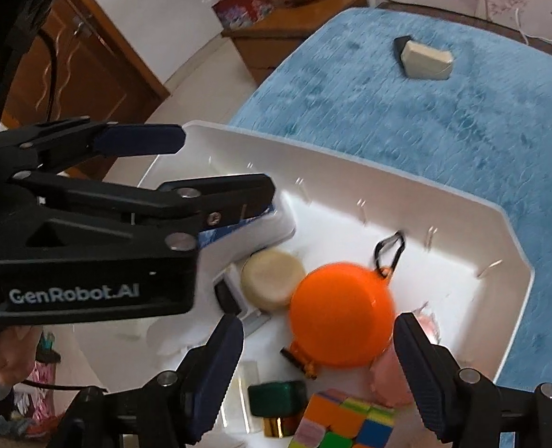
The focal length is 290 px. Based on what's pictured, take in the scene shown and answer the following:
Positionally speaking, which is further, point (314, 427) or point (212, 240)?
point (212, 240)

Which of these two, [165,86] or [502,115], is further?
[165,86]

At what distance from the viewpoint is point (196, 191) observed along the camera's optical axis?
0.298ft

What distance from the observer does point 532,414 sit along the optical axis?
0.042 meters

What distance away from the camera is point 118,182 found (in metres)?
1.715

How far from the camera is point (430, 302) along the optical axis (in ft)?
0.644

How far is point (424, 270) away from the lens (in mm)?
208

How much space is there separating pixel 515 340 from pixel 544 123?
0.244 m

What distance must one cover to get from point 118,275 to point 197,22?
7.906 ft

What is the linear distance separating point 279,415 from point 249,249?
14.2 centimetres

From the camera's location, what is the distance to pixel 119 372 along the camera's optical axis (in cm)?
21.3

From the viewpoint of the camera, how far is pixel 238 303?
0.233 meters

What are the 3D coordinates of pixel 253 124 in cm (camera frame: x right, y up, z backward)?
(-3.1, 12.7, -36.1)

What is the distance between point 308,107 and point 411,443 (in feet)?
1.180

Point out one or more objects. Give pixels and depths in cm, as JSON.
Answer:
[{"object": "colour cube", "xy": [341, 439], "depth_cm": 13.6}, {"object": "orange case", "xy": [341, 316], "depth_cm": 17.8}, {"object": "tin", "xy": [271, 280], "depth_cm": 22.9}]

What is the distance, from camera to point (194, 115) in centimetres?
165.6

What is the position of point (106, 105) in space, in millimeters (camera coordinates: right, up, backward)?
(-1259, 868, -1754)

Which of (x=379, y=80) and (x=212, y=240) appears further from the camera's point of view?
(x=379, y=80)
